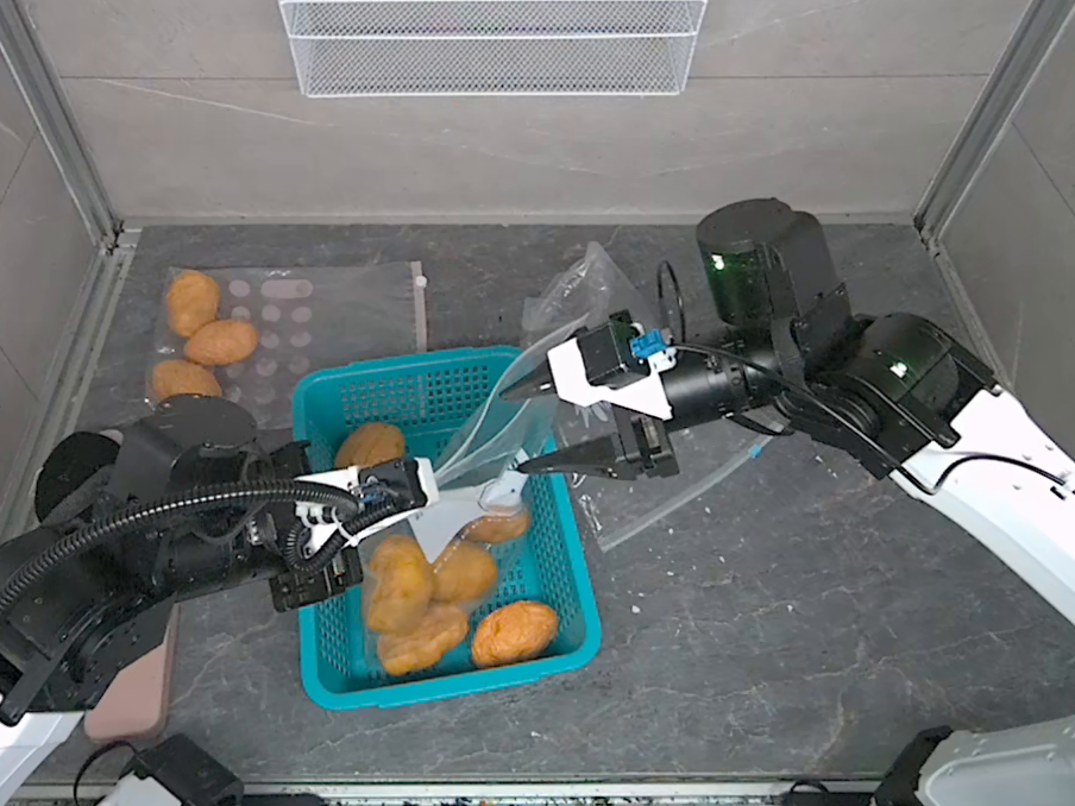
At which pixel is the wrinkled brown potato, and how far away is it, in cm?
(194, 295), 108.5 cm
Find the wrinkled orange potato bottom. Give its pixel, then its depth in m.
(516, 633), 0.809 m
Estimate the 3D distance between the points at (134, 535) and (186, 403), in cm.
7.4
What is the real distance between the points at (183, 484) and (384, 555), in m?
0.39
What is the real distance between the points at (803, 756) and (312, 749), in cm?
45.5
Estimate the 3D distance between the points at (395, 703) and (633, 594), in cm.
27.9
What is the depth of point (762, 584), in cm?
90.5
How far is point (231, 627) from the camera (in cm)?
87.7
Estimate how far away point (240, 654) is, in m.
0.86
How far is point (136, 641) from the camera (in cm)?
44.5
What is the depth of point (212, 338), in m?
1.05
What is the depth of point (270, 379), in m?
1.07
